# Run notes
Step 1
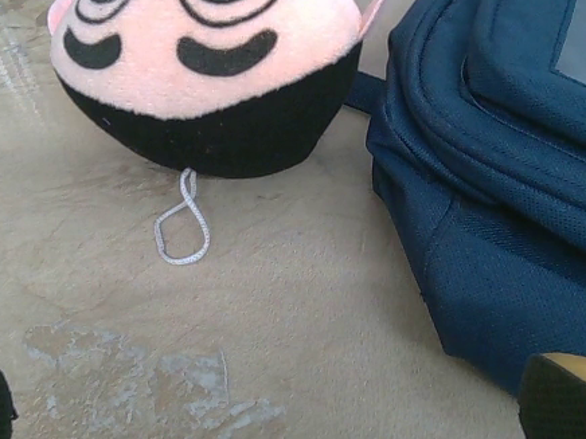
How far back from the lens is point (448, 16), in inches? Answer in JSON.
{"answer_in": 7.2}
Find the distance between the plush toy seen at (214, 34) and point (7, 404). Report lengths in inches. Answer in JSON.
{"answer_in": 4.6}
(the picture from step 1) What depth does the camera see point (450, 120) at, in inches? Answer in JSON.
{"answer_in": 6.2}
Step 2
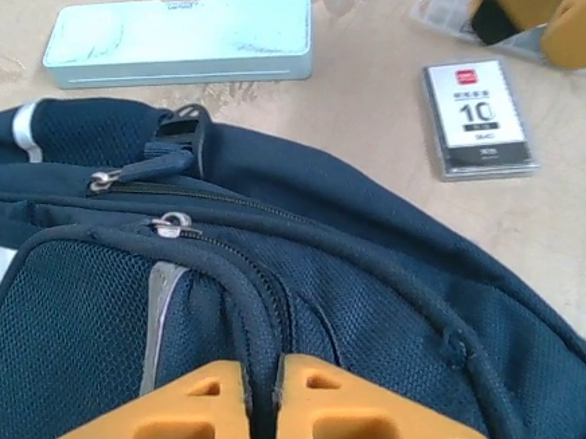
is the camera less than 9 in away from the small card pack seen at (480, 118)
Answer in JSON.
{"answer": false}
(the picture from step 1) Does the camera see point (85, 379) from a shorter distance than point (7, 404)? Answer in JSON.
{"answer": false}
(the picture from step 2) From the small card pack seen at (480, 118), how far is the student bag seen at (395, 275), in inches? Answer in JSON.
{"answer_in": 9.4}
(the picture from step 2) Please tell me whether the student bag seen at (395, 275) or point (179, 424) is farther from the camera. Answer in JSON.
{"answer": "student bag seen at (395, 275)"}
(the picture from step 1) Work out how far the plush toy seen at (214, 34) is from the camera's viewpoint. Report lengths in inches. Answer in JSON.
{"answer_in": 6.3}
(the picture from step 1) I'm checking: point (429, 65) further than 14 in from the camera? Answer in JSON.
{"answer": false}
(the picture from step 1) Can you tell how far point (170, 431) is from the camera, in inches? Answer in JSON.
{"answer_in": 6.3}
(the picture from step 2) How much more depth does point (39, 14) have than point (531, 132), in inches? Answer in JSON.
{"answer_in": 3.4}
